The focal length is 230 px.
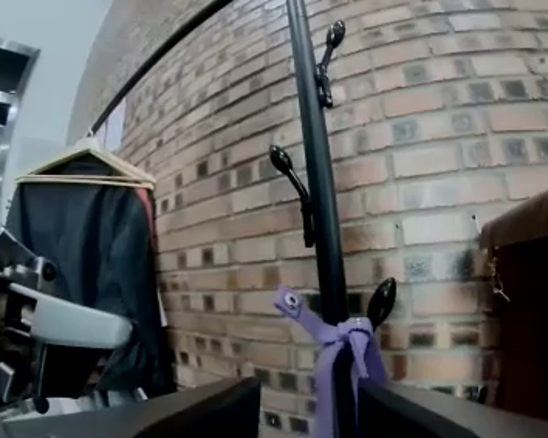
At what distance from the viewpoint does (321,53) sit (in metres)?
0.51

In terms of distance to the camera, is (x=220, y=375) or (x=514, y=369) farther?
(x=220, y=375)

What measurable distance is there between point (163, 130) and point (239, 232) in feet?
1.78

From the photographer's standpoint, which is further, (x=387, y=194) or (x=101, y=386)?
(x=101, y=386)

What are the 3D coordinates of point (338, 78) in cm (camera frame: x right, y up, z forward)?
(13.2, 31.5, 48.1)

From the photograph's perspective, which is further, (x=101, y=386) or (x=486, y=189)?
(x=101, y=386)

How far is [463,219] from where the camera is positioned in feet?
1.05

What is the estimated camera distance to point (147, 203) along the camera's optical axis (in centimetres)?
77.5

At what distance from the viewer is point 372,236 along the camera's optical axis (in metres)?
0.40

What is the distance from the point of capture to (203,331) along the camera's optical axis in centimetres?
61.2

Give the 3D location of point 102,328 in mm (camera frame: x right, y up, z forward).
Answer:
(-124, -72, 138)

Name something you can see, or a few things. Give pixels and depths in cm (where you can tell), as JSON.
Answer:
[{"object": "black metal coat rack", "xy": [311, 129], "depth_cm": 22.5}, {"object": "strap", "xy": [344, 333]}]

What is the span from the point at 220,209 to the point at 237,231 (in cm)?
8.5

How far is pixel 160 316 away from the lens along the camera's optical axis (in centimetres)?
68.5

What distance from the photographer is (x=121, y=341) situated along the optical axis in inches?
5.55

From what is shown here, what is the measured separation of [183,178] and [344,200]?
0.51 metres

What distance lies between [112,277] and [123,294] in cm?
6.0

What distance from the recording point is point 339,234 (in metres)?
0.20
